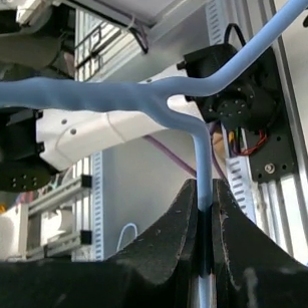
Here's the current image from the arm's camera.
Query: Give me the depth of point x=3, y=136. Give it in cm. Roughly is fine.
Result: It's roughly 48 cm from the lens.
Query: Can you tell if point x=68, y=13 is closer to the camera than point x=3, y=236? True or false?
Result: false
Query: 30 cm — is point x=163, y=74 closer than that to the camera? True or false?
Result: false
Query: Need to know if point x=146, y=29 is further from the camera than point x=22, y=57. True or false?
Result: false
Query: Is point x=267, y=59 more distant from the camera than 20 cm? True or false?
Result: true
